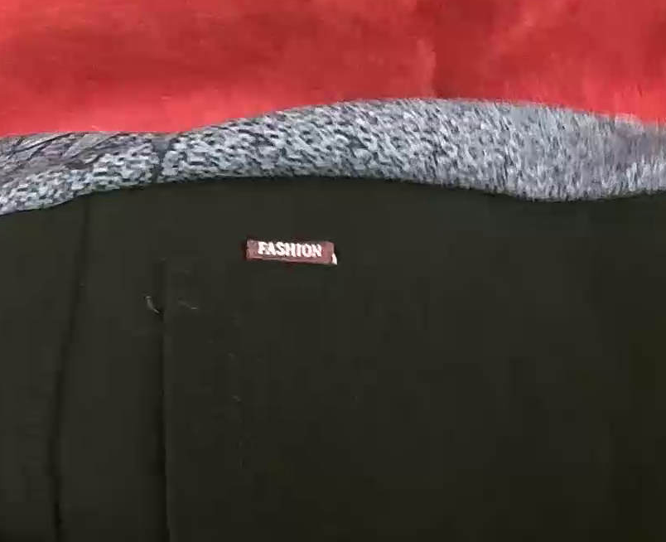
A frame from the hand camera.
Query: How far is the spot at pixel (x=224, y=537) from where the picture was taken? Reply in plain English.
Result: From the lens, the spot at pixel (x=224, y=537) is about 101mm away.
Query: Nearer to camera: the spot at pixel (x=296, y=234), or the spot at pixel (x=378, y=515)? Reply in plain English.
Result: Between the spot at pixel (x=296, y=234) and the spot at pixel (x=378, y=515), the lens is nearest to the spot at pixel (x=378, y=515).
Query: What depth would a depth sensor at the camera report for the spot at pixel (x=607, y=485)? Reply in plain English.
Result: The image puts the spot at pixel (x=607, y=485) at a depth of 121mm.
